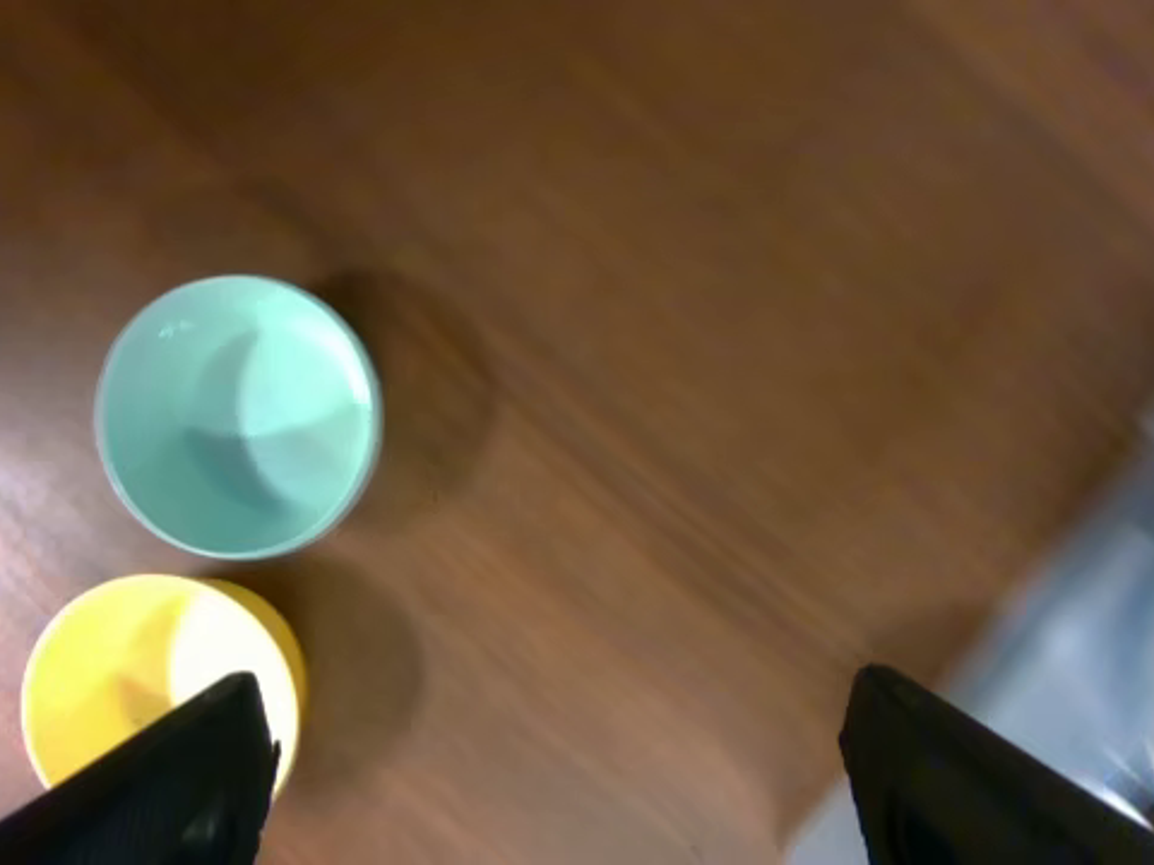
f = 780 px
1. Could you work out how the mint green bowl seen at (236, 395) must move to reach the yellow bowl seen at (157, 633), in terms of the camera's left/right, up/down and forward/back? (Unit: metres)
left 0.039 m, down 0.115 m and back 0.000 m
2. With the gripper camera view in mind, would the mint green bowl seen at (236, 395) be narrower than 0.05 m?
no
